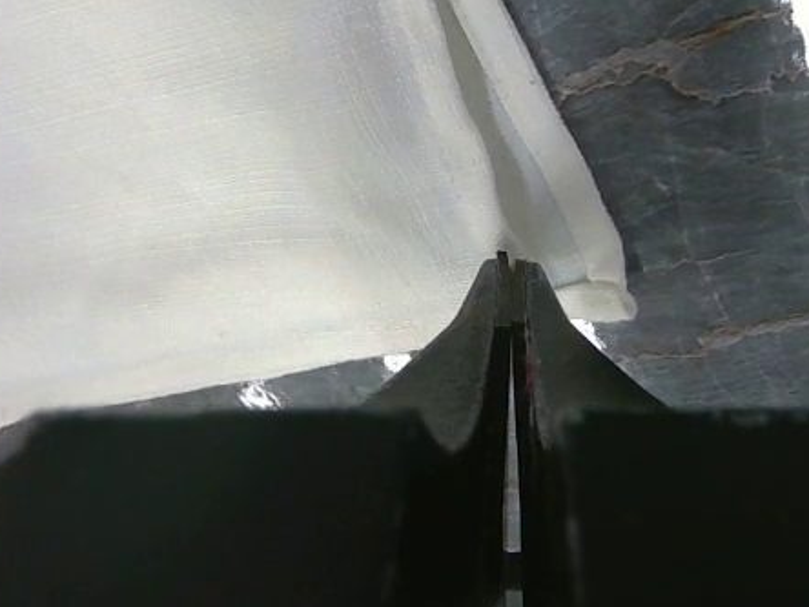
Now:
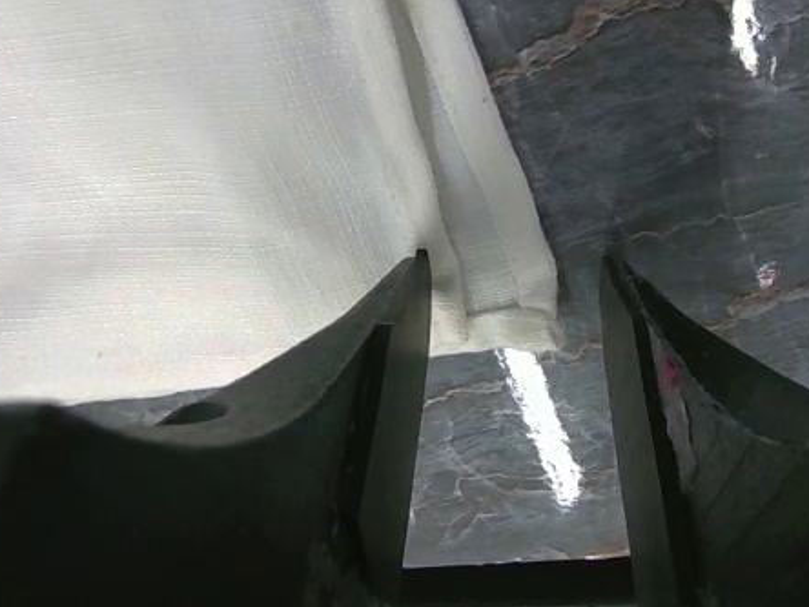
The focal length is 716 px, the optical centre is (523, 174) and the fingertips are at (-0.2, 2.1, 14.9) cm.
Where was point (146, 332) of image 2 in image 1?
[254, 316]
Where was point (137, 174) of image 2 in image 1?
[228, 175]
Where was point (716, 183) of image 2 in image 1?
[678, 232]
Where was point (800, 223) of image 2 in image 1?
[758, 267]
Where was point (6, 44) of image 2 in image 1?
[107, 69]
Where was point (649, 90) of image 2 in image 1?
[610, 153]
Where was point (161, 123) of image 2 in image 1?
[242, 127]
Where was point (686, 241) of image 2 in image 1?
[655, 281]
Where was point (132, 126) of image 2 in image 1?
[218, 132]
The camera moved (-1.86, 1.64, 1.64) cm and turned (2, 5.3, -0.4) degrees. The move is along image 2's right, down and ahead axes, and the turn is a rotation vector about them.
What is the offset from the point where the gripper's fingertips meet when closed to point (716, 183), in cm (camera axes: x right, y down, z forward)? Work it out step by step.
Match in image 1: (678, 232)
Lens distortion: small
Without the rotation = (678, 232) rotated by (-2, -5.3, 0.4) degrees = (610, 257)
Disparity in x = 610 − 716 = -106 px
Pixels from centre = 610 − 523 = 87 px
Depth = (focal length × move right − pixels from centre × move ahead) / disparity = (716 × (-1.86) − 87 × 1.64) / (-106) = (-1331.76 − 142.68) / (-106) = -1474.44 / (-106) = 13.9 cm
Right of the camera = (x − centre x) × depth / focal length = (716 − 523) × 13.9 / 716 = 3.7 cm
Down from the camera = (y − centre y) × depth / focal length = (183 − 174) × 13.9 / 716 = 0.2 cm
Offset = (right, down, depth) − fingertips = (3.7, 0.2, 13.9) − (-0.2, 2.1, 14.9) = (3.9, -1.9, -1.0) cm
Would closing now pinch that exact spot? no
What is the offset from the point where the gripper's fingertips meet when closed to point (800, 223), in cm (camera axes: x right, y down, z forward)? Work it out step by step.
Match in image 1: (758, 267)
Lens distortion: small
Without the rotation = (758, 267) rotated by (-2, -5.3, 0.4) degrees = (687, 291)
Disparity in x = 687 − 800 = -113 px
Pixels from centre = 687 − 523 = 164 px
Depth = (focal length × move right − pixels from centre × move ahead) / disparity = (716 × (-1.86) − 164 × 1.64) / (-113) = (-1331.76 − 268.96) / (-113) = -1600.72 / (-113) = 14.2 cm
Right of the camera = (x − centre x) × depth / focal length = (800 − 523) × 14.2 / 716 = 5.5 cm
Down from the camera = (y − centre y) × depth / focal length = (223 − 174) × 14.2 / 716 = 1.0 cm
Offset = (right, down, depth) − fingertips = (5.5, 1.0, 14.2) − (-0.2, 2.1, 14.9) = (5.7, -1.1, -0.7) cm
Would closing now pinch that exact spot? no
